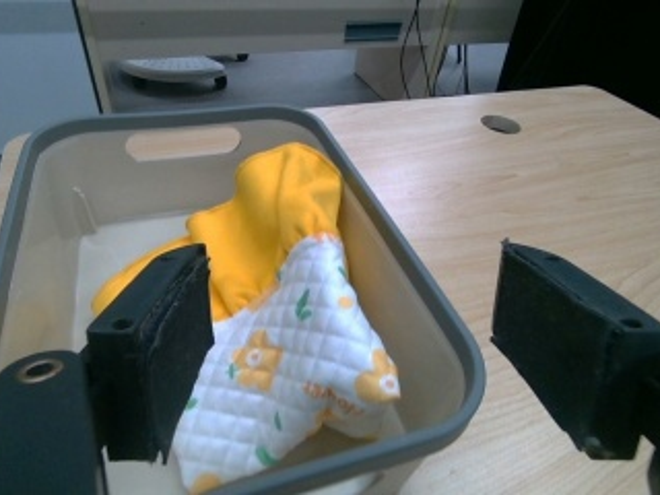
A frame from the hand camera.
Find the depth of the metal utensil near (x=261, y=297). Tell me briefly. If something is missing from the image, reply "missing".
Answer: missing
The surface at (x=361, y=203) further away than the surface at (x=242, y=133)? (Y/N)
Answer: N
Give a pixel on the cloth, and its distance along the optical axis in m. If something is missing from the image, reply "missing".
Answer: (x=283, y=310), 0.226 meters
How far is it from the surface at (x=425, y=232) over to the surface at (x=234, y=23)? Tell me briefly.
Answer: My estimate is 1.194 meters.
